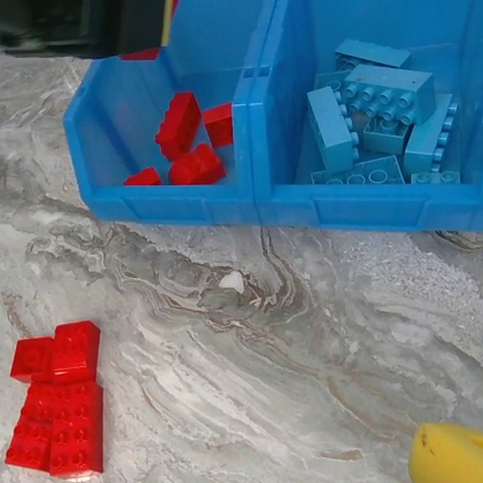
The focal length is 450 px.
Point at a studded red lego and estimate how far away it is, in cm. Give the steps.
Pixel: (33, 358)
Edges: (27, 381), (37, 338)
Apparent span = √((37 - 27)² + (381 - 338)²) = 44 px
Real span ≈ 3.5 cm
Distance = focal length × real span / apparent span = 450 × 3.5 / 44 = 35.8 cm
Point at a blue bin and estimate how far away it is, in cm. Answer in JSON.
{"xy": [475, 45], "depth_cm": 32.7}
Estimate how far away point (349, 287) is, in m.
0.330
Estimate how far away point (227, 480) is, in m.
0.291
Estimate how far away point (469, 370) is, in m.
0.278
